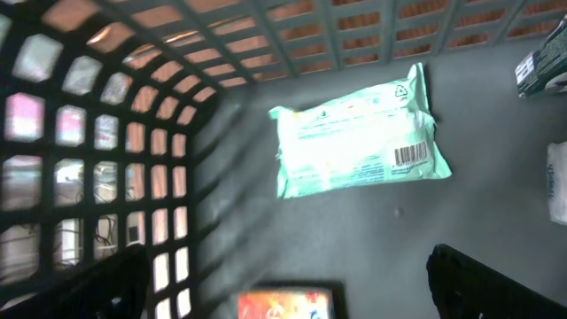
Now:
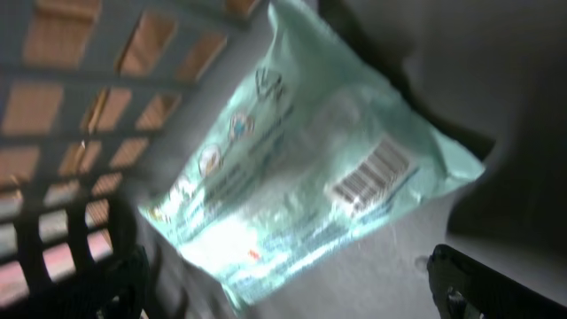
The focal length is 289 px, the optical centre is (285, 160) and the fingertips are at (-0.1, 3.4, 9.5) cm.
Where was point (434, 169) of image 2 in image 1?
[432, 166]
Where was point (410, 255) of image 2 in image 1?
[397, 204]
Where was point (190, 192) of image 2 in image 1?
[326, 115]
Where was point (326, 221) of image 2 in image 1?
[379, 163]
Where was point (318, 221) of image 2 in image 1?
[376, 161]
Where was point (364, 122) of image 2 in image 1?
[421, 130]
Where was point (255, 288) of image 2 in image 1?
[311, 184]
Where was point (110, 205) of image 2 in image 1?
[211, 96]
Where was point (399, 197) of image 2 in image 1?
[414, 169]
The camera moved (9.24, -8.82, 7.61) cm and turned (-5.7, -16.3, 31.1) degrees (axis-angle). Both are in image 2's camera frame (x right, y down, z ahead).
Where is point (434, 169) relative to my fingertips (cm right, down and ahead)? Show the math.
Same point in image 1: (432, 166)
Lens distortion: small
Without the rotation = (432, 166) rotated by (5.7, 16.3, -31.1) degrees = (524, 16)
Shift in y = 16 − 169 = -153 px
Pixels from centre = 16 − 160 = -144 px
Depth = (focal length × move down − pixels from centre × move ahead) ÷ shift = (289 × (-8.82) − (-144) × 7.61) ÷ (-153) = (-2548.98 − (-1095.84)) ÷ (-153) = -1453.14 ÷ (-153) = 9.5 cm
Right of the camera = (x − centre x) × depth ÷ focal length = (434 − 285) × 9.5 ÷ 289 = 4.9 cm
Down from the camera = (y − centre y) × depth ÷ focal length = (169 − 160) × 9.5 ÷ 289 = 0.3 cm
From the fingertips = (right, down, depth) − fingertips = (4.9, 0.3, 9.5) − (-0.1, 3.4, 9.5) = (5.0, -3.1, 0.0) cm
Between the fingers? no
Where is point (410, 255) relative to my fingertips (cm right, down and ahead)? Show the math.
Same point in image 1: (397, 204)
Lens distortion: small
Without the rotation = (397, 204) rotated by (5.7, 16.3, -31.1) degrees = (503, 81)
Shift in y = 81 − 255 = -174 px
Pixels from centre = 81 − 160 = -79 px
Depth = (focal length × move down − pixels from centre × move ahead) ÷ shift = (289 × (-8.82) − (-79) × 7.61) ÷ (-174) = (-2548.98 − (-601.19)) ÷ (-174) = -1947.79 ÷ (-174) = 11.2 cm
Right of the camera = (x − centre x) × depth ÷ focal length = (410 − 285) × 11.2 ÷ 289 = 4.8 cm
Down from the camera = (y − centre y) × depth ÷ focal length = (255 − 160) × 11.2 ÷ 289 = 3.7 cm
From the fingertips = (right, down, depth) − fingertips = (4.8, 3.7, 11.2) − (-0.1, 3.4, 9.5) = (4.9, 0.3, 1.7) cm
Between the fingers? maybe
